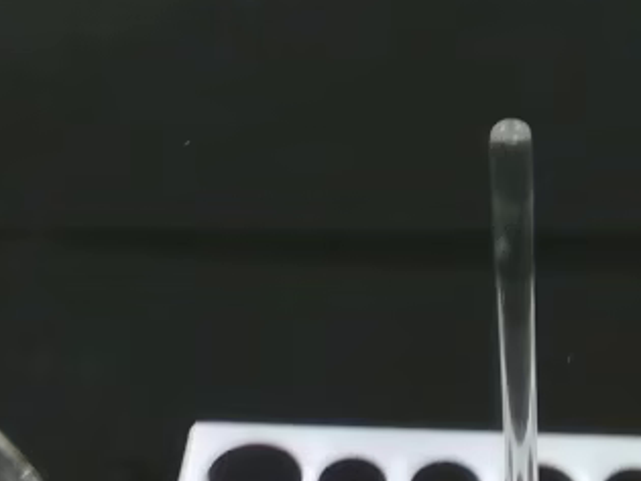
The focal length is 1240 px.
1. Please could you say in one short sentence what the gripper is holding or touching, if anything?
The gripper can't be seen holding or touching anything in this photo.
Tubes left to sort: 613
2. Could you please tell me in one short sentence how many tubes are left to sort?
There are 613 tubes left to sort.
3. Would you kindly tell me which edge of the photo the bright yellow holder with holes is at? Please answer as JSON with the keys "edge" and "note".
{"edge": "bottom", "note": "The holder with holes is white, not bright yellow."}
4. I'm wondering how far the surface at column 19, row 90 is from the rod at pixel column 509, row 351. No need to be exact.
485 millimetres
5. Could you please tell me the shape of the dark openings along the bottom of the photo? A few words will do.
Round, seen as ovals
